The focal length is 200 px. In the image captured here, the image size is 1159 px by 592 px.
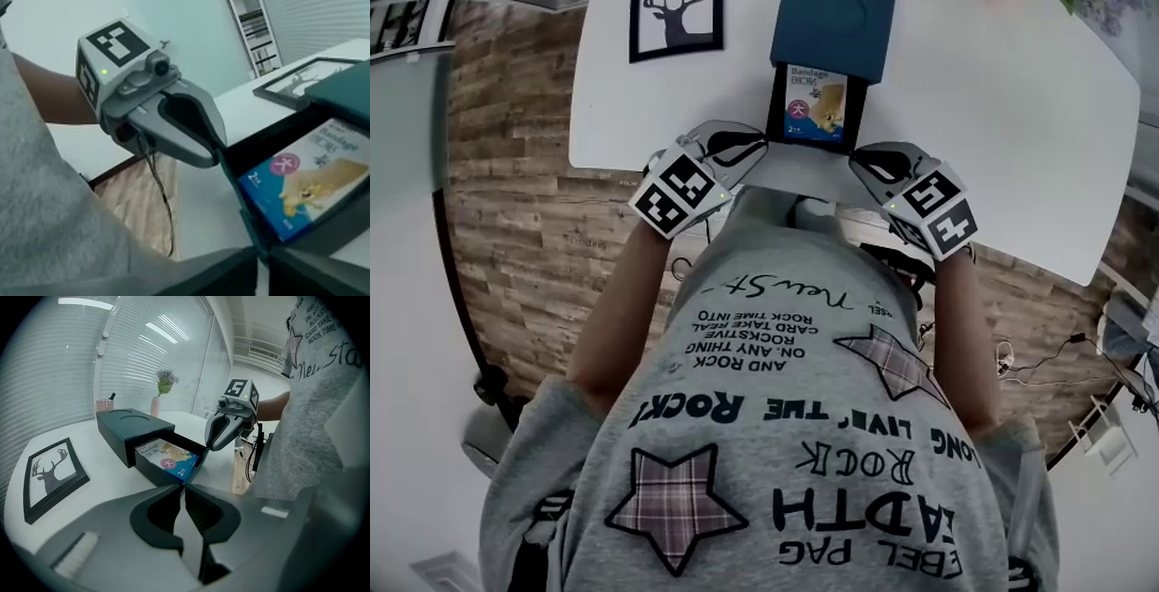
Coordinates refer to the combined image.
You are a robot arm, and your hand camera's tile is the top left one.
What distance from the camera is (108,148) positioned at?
8.746 feet

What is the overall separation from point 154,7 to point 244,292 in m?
2.31

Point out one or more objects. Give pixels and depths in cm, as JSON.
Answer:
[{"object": "packet", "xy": [319, 170], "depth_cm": 12.4}]

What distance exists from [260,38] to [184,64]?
1041 millimetres

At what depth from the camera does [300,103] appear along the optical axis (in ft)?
0.94

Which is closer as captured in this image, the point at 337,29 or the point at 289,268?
the point at 289,268

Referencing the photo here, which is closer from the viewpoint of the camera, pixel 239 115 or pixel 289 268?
pixel 289 268

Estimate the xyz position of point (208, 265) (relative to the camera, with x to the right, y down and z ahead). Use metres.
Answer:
(0.008, 0.052, 0.084)

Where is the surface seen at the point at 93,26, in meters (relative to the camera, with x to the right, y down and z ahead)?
(-0.988, -1.177, 1.958)

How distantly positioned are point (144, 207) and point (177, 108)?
5.535ft

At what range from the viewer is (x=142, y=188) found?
210.1 cm

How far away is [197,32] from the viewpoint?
1938mm

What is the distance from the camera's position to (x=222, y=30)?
1.92 meters

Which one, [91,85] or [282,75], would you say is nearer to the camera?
[91,85]

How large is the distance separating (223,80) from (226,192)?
2.08m

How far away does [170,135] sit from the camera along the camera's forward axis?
0.21 m

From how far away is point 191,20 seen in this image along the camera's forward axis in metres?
1.89

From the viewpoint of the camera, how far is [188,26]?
1.92m
